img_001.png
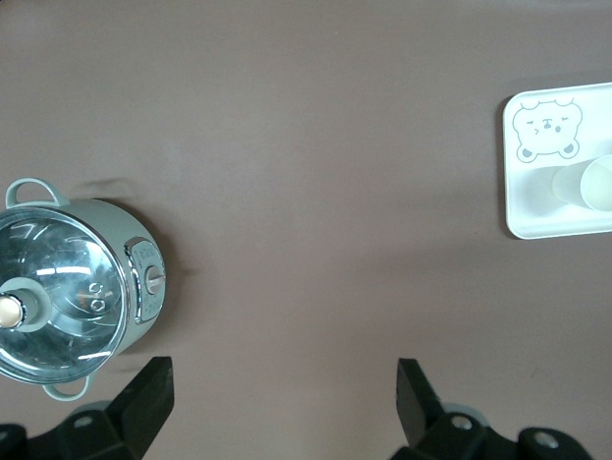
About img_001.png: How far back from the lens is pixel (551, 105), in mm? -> ~566 mm
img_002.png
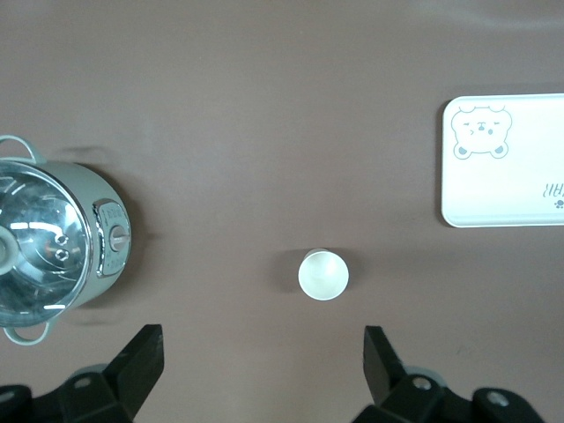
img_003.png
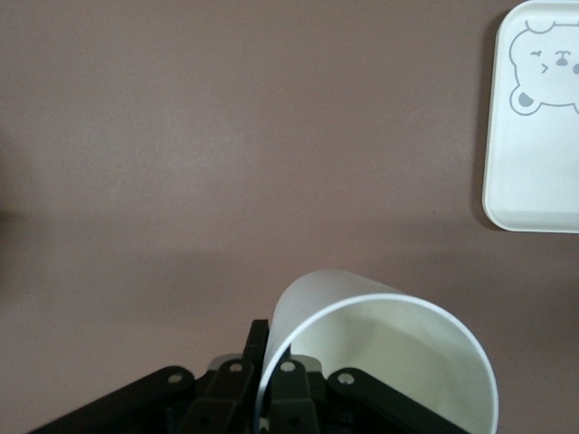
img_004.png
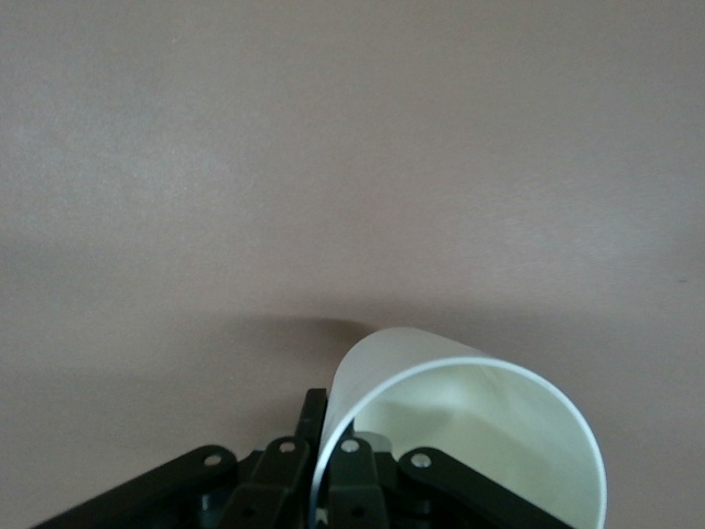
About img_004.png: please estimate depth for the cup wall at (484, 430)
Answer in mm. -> ~173 mm
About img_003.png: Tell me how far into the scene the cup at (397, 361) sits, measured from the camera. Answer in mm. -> ~184 mm
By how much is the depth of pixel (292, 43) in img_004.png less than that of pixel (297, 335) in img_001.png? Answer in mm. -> 423 mm
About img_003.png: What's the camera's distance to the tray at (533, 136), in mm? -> ~350 mm
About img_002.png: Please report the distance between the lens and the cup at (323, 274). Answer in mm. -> ~561 mm
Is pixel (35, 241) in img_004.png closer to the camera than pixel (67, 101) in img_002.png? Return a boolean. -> true
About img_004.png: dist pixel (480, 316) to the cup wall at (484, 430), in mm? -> ~63 mm
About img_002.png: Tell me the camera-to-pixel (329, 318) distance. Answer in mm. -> ~617 mm
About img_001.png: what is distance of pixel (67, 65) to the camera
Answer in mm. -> ~593 mm
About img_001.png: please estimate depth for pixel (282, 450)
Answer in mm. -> ~652 mm
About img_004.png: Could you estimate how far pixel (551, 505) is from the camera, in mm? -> ~133 mm
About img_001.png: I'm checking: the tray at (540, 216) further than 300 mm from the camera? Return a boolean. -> true
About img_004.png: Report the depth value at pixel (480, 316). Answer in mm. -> ~220 mm
